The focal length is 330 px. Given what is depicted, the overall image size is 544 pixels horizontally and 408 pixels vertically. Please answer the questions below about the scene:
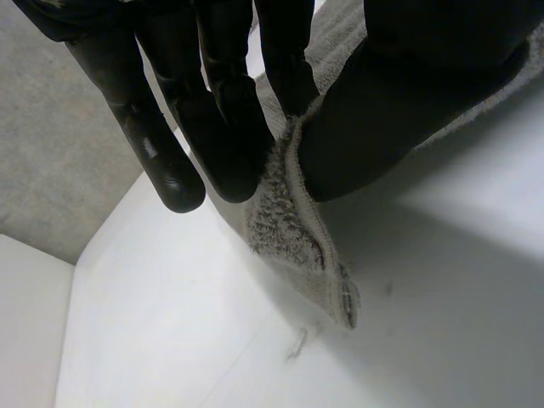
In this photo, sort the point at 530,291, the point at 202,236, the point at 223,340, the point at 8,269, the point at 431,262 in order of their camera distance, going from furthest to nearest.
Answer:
the point at 8,269
the point at 202,236
the point at 223,340
the point at 431,262
the point at 530,291

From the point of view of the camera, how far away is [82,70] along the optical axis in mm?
562

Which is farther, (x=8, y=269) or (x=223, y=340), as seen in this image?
(x=8, y=269)

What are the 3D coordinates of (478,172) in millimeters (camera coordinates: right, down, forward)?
(91, -15, 146)

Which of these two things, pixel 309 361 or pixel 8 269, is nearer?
pixel 309 361

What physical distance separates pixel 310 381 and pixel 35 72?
631mm

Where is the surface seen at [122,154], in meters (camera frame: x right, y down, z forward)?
(-0.285, -0.100, 0.632)

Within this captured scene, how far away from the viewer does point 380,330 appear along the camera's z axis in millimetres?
141

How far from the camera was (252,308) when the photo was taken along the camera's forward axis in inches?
8.10

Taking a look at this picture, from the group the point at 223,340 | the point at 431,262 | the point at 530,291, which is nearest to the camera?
the point at 530,291

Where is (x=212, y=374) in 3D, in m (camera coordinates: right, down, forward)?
(-0.037, 0.102, 0.202)

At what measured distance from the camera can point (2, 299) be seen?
446mm

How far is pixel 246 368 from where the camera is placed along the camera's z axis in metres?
0.184

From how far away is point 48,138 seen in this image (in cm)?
57.2

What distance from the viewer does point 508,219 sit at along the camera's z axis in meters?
0.126

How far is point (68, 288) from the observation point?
55.7cm

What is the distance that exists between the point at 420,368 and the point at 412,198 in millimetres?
77

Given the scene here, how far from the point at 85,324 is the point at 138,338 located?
0.175 meters

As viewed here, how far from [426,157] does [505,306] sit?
0.083 meters

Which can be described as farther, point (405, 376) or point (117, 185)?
point (117, 185)

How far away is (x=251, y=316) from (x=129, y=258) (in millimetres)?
278

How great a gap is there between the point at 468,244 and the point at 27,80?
0.660 metres

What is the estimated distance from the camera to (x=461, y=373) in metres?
0.113
